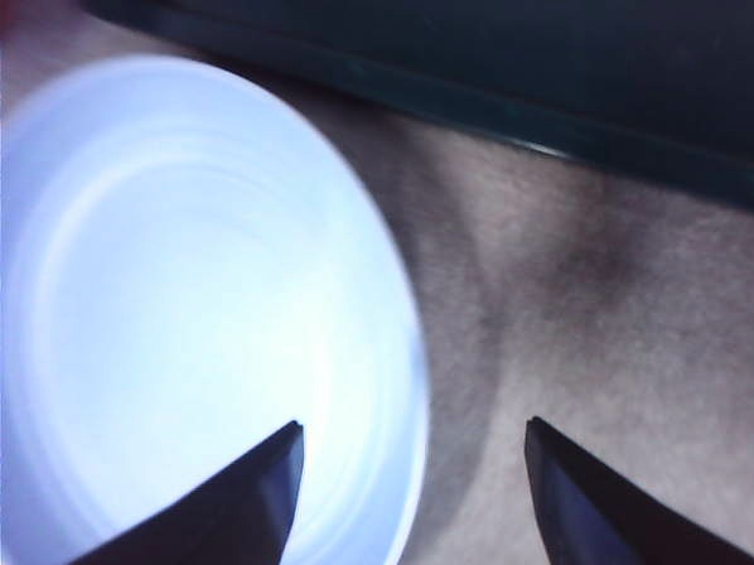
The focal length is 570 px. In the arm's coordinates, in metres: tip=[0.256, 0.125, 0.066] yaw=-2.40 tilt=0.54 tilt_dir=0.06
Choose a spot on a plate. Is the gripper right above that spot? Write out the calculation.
Plate: pixel (208, 293)
Spot straight below the gripper: (481, 398)
Error right in the picture ~ -0.095 m
Error up in the picture ~ 0.028 m
Picture right, in the arm's axes = (cos(yaw), sin(yaw)) = (cos(-2.40), sin(-2.40)) = (-0.737, -0.675)
Picture up, in the arm's axes = (-sin(yaw), cos(yaw)) = (0.675, -0.737)
Move = error right * picture right + error up * picture up = -0.095 * (-0.737, -0.675) + 0.028 * (0.675, -0.737) = (0.089, 0.043) m
Target = tip + move = (0.256, 0.125) + (0.089, 0.043) = (0.345, 0.168) m
Distance to move = sqrt(0.089**2 + 0.043**2) = 0.099 m
Lined up (within 0.02 m)? 0.099 >= 0.02, so no
